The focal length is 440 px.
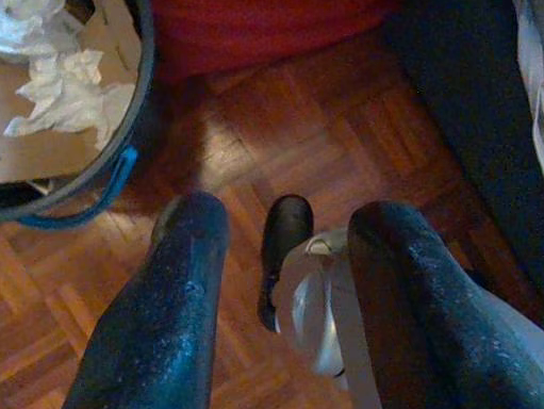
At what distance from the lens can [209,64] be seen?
0.558 metres

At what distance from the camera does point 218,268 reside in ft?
0.259

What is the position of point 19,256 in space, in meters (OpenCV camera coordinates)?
(-0.377, 0.077, 0.617)

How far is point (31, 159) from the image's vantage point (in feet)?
1.458

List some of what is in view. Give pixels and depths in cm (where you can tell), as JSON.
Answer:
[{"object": "parquet floor", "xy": [266, 100], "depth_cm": 62.5}, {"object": "dark bin", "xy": [134, 4]}]

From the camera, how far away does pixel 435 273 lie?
72mm

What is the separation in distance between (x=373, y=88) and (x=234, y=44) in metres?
0.231

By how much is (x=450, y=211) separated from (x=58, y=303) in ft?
1.977

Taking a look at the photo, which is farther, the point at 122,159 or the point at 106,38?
the point at 106,38

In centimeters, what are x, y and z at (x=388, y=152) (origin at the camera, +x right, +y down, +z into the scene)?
(17.1, -7.7, 63.6)

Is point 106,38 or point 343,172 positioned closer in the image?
point 106,38

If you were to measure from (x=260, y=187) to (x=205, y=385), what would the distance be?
0.570 meters

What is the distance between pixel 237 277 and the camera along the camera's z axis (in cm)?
63.2

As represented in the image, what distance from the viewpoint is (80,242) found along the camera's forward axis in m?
0.621

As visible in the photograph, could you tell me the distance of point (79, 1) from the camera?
17.56 inches

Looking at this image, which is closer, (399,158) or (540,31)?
(540,31)

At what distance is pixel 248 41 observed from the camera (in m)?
0.514

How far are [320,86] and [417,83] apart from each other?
13.7cm
